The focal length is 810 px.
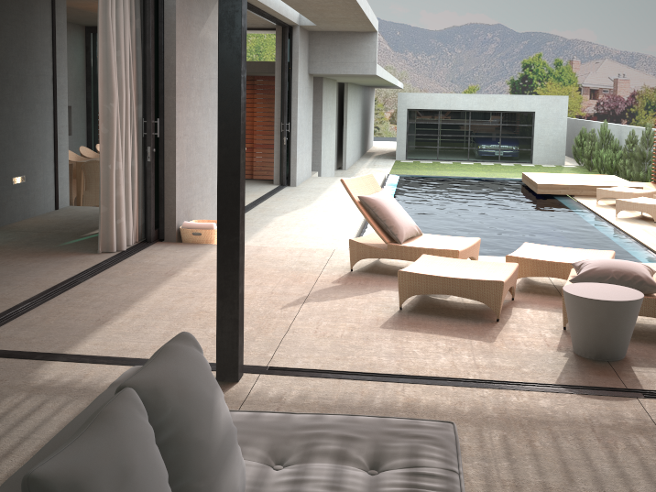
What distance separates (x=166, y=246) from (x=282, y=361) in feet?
12.3

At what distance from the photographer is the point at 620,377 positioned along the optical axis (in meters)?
4.67

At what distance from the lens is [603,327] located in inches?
192

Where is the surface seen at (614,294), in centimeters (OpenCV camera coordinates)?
(174, 29, 496)

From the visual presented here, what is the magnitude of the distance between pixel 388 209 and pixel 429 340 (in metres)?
2.16

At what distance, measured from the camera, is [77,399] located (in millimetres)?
4104

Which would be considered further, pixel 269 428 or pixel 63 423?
pixel 63 423

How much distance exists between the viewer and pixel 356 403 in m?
4.14

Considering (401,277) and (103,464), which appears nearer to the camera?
(103,464)

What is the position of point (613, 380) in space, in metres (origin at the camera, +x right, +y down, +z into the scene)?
(1.60, 0.75, 4.62)

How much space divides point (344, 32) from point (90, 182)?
7.80 metres

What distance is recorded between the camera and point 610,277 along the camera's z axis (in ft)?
18.0

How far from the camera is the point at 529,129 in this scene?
107ft

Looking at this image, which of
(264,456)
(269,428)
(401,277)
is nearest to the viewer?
(264,456)

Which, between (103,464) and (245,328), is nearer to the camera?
(103,464)

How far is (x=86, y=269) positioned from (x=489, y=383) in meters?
3.93

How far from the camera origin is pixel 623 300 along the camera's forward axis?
4811 millimetres

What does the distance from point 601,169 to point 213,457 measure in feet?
91.7

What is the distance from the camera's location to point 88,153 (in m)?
14.4

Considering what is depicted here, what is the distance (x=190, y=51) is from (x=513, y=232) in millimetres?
5391

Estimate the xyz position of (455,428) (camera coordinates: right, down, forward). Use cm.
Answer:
(44, 63, 286)

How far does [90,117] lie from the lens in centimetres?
1763

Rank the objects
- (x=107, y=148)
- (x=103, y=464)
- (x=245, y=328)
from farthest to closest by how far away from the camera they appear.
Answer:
(x=107, y=148)
(x=245, y=328)
(x=103, y=464)
